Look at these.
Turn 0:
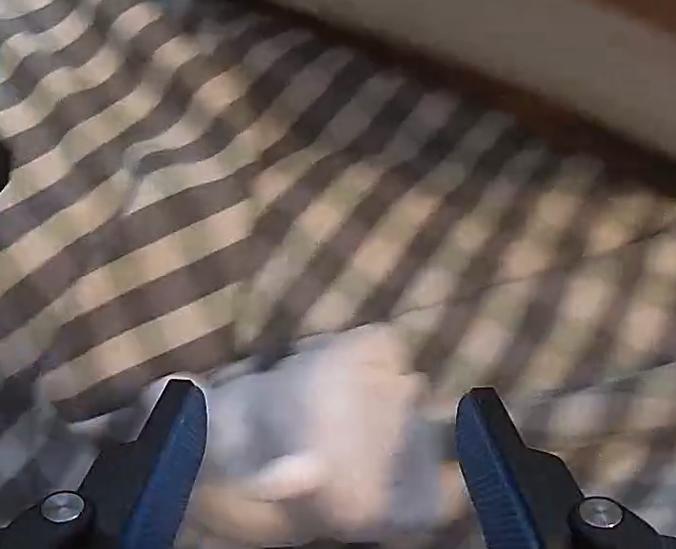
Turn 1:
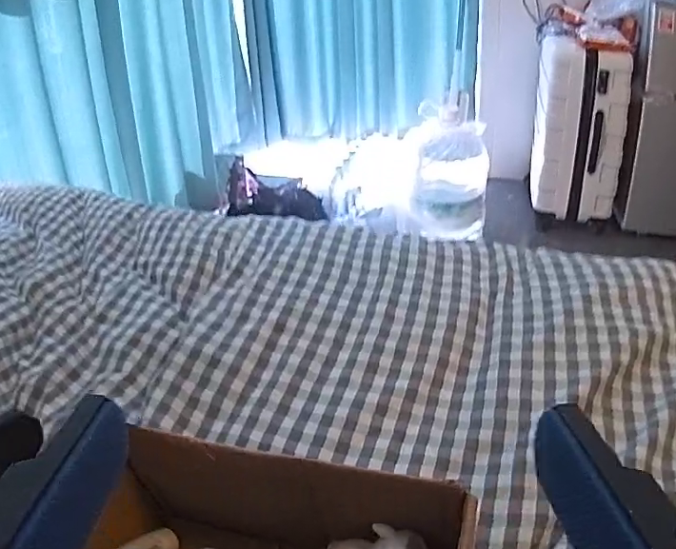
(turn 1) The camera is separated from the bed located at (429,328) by 19.9 inches.
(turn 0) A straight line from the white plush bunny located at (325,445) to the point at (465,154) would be 4.1 inches long.
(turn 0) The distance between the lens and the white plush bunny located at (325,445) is 4.5 inches.
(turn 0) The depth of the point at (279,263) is 6.2 inches.
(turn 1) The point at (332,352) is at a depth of 19.5 inches.
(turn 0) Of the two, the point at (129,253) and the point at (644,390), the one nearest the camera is the point at (644,390).
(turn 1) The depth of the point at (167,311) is 22.0 inches.
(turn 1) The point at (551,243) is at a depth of 72.2 inches.
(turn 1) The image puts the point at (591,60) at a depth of 61.3 inches.
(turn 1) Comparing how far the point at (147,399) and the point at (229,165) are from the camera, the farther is the point at (229,165).
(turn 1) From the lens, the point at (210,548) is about 13.4 inches away.
